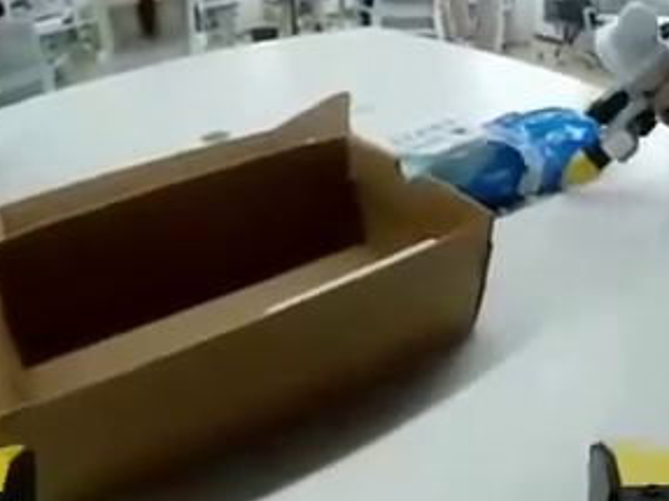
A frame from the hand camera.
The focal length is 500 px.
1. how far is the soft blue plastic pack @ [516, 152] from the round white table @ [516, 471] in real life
Approximately 12.0 inches.
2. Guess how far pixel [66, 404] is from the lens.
Estimated at 6.9 inches.
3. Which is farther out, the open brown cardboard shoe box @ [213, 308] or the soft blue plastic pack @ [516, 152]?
It would be the soft blue plastic pack.
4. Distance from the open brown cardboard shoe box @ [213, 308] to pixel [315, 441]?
Close to 5.3 inches.
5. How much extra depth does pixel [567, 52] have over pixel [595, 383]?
Approximately 156.6 inches.
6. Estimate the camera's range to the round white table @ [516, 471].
The round white table @ [516, 471] sits about 9.1 inches away.
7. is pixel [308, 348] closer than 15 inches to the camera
Yes
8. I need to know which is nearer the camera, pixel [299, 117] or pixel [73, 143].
Pixel [299, 117] is closer to the camera.
